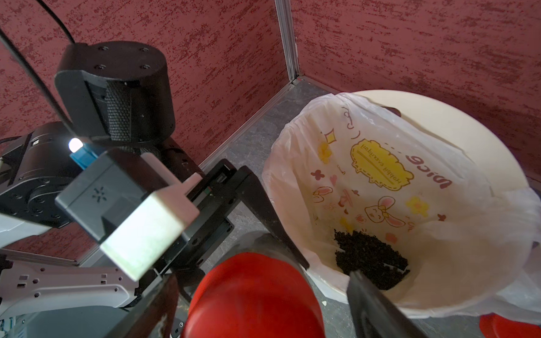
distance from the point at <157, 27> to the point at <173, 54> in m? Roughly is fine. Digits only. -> 0.06
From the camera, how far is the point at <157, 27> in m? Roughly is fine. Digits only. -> 0.48
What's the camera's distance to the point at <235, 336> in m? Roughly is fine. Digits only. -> 0.08
